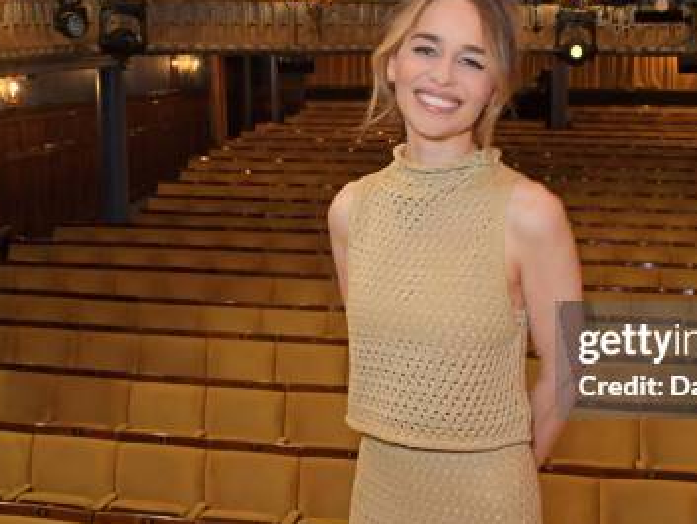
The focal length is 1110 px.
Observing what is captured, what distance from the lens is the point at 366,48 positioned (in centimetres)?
1252

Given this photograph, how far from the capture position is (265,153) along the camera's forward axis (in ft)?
47.4

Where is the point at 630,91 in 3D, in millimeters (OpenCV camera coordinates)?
(5161, -3109, 19909)

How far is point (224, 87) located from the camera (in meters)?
17.2

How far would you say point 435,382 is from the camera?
48.6 inches

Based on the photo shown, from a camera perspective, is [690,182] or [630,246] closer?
[630,246]

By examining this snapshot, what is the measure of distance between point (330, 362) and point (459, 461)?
18.7 feet

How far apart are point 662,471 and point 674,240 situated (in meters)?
4.63

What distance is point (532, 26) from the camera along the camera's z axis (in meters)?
11.7

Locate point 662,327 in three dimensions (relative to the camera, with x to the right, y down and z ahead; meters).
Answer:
(2.18, 0.46, 7.59)

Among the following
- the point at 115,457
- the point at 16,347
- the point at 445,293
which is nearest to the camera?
the point at 445,293

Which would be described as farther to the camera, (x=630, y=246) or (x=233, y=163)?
(x=233, y=163)

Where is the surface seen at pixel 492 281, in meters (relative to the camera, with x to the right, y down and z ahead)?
(0.16, 0.02, 1.21)

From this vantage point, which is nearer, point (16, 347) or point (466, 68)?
point (466, 68)

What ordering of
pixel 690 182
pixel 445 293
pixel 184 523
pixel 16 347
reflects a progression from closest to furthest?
pixel 445 293, pixel 184 523, pixel 16 347, pixel 690 182

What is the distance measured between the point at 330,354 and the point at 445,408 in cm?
570

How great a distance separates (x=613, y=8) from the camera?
40.1 ft

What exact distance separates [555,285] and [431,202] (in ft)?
0.55

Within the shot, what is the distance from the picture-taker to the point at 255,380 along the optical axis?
270 inches

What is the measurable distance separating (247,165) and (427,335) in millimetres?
12497

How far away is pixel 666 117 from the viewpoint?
18614mm

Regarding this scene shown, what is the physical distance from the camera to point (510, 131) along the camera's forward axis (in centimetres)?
1652

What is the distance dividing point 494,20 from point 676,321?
673 centimetres
